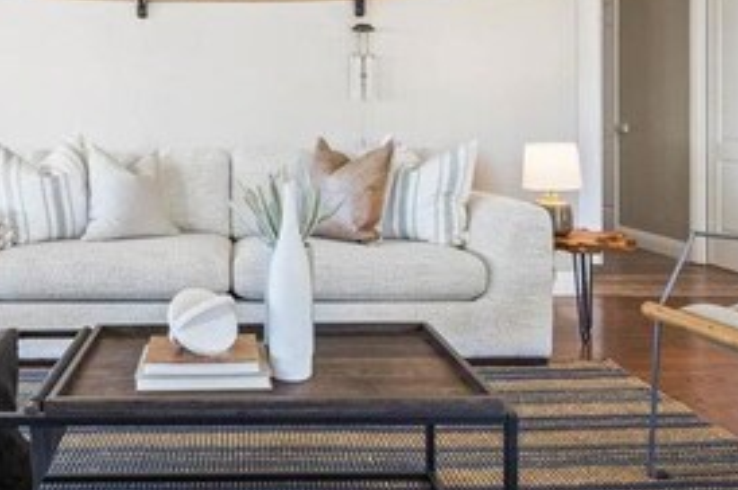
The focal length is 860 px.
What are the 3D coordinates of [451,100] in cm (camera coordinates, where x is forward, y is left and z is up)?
(443, -40, 74)

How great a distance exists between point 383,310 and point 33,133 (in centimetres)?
210

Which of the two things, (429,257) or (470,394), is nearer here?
(470,394)

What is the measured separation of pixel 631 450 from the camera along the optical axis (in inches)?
101

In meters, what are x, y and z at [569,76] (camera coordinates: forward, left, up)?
(4.51, -1.00, 0.87)

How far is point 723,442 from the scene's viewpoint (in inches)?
106

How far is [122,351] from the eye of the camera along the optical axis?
204 centimetres

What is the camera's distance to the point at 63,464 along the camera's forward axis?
2.24 metres

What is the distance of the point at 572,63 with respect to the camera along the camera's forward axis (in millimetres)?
4500

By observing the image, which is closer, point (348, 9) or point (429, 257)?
point (429, 257)

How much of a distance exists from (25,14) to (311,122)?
1.56 meters

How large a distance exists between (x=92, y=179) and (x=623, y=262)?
12.2ft

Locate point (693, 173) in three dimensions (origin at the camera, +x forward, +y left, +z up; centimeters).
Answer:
(590, -204, 49)

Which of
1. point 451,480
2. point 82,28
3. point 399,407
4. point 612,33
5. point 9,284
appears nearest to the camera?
point 399,407

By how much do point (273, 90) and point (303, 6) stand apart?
1.48ft

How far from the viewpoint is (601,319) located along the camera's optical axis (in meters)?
4.29

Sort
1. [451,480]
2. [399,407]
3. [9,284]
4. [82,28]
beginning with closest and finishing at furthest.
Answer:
[399,407], [451,480], [9,284], [82,28]

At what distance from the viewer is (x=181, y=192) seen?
145 inches

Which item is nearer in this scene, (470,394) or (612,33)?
(470,394)

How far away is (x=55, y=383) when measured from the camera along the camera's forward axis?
5.72 ft

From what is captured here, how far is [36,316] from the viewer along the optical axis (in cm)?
305

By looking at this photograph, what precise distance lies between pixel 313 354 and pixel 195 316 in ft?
1.11

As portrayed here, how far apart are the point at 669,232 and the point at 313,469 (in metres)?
4.64
